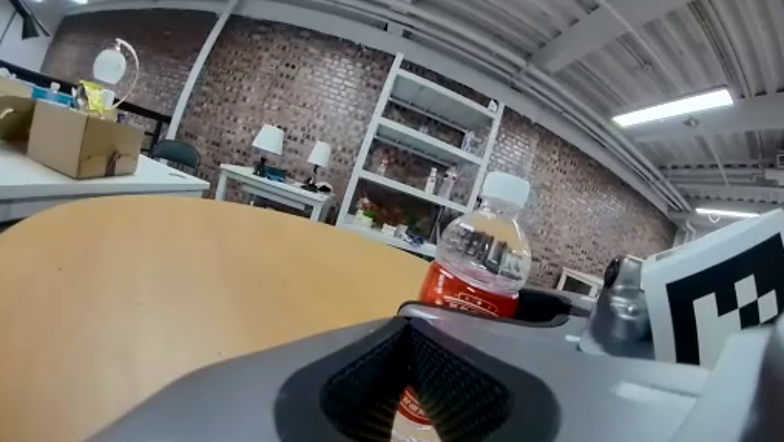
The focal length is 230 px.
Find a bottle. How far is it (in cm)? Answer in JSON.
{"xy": [479, 271], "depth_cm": 12.4}
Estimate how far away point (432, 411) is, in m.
0.077
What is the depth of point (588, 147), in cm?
274.3
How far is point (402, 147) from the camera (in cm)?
234.8
